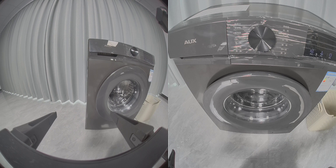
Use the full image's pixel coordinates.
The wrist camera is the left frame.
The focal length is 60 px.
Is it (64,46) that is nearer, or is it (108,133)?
(108,133)

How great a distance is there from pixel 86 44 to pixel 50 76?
0.740 m

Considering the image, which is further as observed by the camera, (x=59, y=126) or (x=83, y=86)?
(x=83, y=86)

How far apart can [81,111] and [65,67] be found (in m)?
0.722

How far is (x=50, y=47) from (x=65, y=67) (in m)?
0.410

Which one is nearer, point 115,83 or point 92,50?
point 92,50

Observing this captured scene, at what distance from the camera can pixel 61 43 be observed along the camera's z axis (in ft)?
2.317

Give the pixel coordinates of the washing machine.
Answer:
[117, 85]

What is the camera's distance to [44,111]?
75.1cm

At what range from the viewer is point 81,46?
0.712m

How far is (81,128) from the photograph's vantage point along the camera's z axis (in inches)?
21.85

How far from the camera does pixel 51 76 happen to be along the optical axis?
0.847 metres

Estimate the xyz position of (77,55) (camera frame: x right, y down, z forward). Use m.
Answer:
(-0.099, -0.426, 0.778)

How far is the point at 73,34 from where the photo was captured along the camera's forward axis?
66.4 centimetres

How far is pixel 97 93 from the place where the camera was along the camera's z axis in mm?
343

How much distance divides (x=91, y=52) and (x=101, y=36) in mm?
669

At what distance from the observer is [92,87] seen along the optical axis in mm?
361

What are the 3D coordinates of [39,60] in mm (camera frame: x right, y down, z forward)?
(-731, -383, 749)
